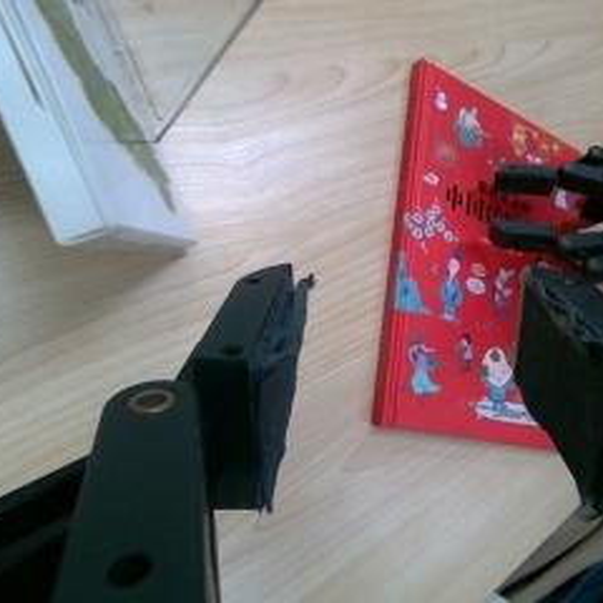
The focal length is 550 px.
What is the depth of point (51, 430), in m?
0.233
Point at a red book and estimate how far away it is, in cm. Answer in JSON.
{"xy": [448, 393], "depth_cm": 34.3}
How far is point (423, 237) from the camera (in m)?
0.349
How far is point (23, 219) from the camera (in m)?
0.237
